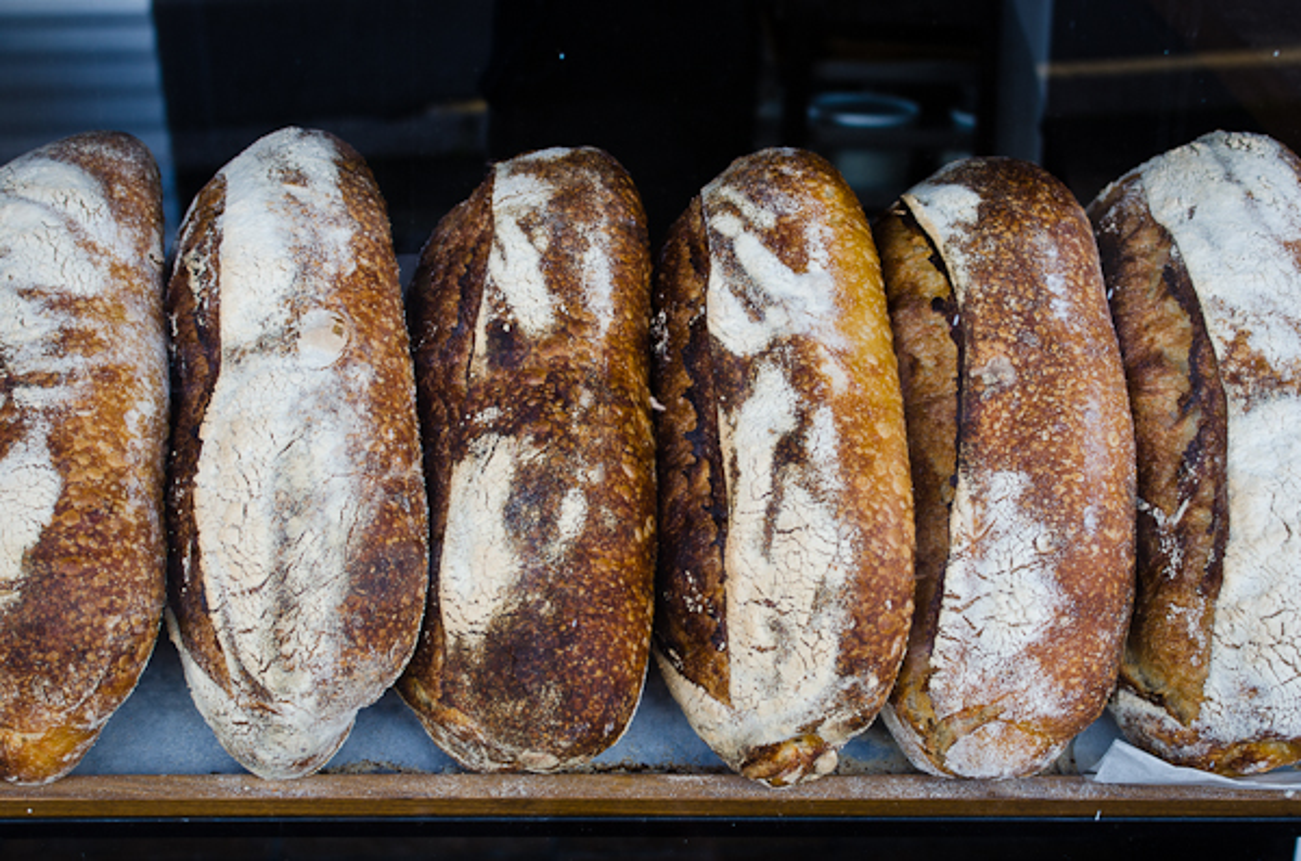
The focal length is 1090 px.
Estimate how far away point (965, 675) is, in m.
0.499
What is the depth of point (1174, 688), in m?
0.527
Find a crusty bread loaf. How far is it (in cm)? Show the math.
Location: (291, 454)
Edges: (291, 129), (291, 773)
Size in the image = 773 - 129 = 644 px
True size ≈ 28.5 cm
Depth = focal length · true size / size in the image = 1090 · 28.5 / 644 = 48.2 cm
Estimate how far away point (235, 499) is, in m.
0.471
